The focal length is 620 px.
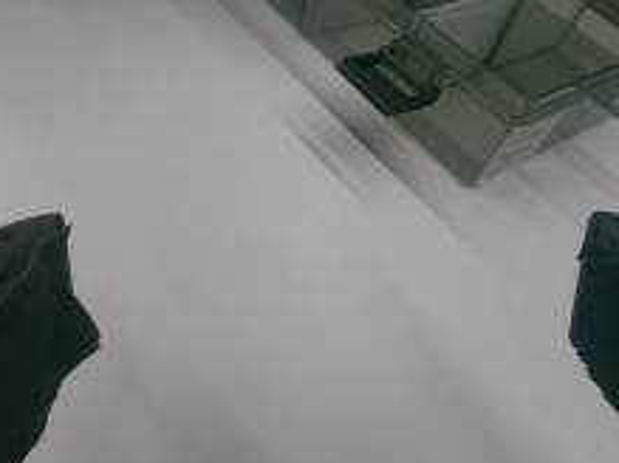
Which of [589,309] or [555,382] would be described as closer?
[589,309]

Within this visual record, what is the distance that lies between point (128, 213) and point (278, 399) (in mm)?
67

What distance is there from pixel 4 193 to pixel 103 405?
6.8 cm

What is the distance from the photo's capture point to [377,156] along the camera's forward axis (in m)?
0.220

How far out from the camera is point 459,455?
15.5 cm

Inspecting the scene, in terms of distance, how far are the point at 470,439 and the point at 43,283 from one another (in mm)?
118

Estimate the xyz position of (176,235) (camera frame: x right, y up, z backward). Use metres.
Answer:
(-0.038, -0.001, -0.173)

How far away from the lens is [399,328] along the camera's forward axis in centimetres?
17.4

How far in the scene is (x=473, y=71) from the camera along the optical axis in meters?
0.195

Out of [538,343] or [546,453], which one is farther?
[538,343]

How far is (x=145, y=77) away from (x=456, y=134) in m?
0.110

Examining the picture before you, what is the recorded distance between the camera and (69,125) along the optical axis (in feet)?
0.614

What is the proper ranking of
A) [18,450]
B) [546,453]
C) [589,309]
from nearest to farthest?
1. [18,450]
2. [589,309]
3. [546,453]

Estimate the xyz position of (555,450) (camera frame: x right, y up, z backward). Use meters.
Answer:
(0.063, -0.056, -0.164)

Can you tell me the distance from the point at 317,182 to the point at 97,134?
0.072 meters

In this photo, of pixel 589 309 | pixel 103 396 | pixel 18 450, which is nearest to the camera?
pixel 18 450

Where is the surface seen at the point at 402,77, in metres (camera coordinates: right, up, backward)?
(0.031, 0.052, -0.207)

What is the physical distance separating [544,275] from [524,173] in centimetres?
4.8

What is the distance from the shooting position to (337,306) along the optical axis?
0.567ft

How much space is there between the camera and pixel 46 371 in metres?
0.083

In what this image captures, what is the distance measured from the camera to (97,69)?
0.684 feet

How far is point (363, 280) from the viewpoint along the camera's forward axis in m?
0.181

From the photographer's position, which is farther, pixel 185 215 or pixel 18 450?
pixel 185 215
